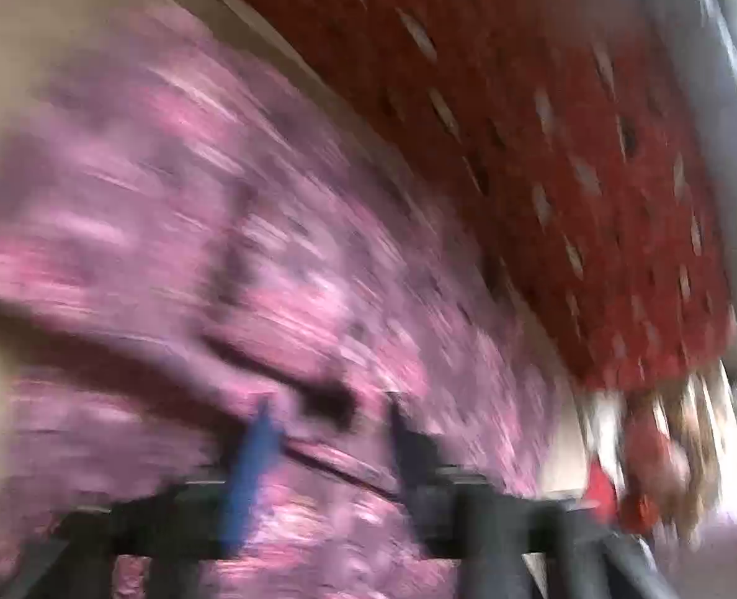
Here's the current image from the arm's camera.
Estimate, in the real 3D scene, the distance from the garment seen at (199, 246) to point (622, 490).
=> 1071 millimeters
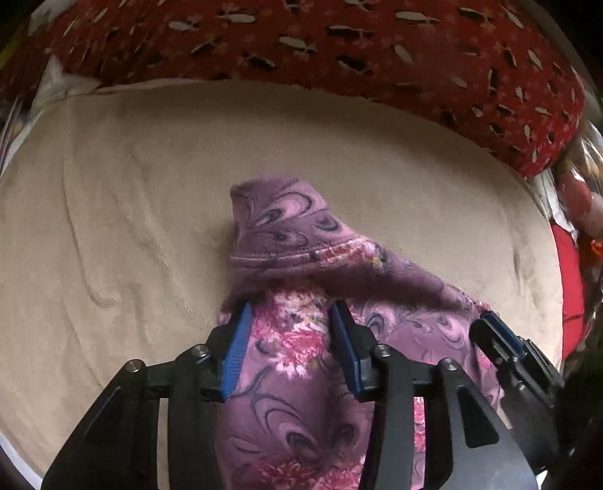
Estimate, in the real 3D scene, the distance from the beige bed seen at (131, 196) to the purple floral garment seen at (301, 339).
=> 141 millimeters
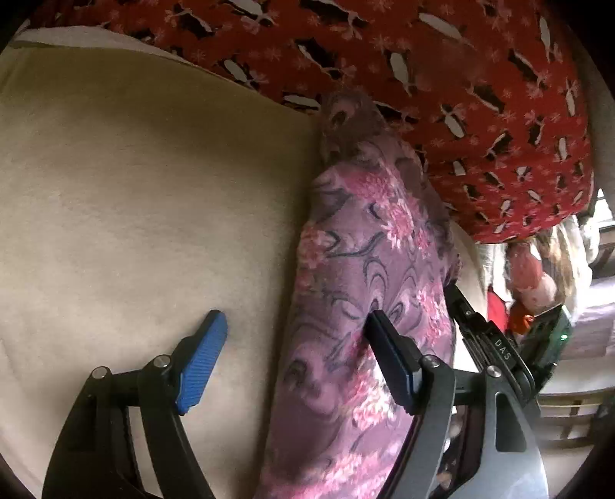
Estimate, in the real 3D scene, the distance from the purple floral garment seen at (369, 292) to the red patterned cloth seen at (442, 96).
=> 128 millimeters
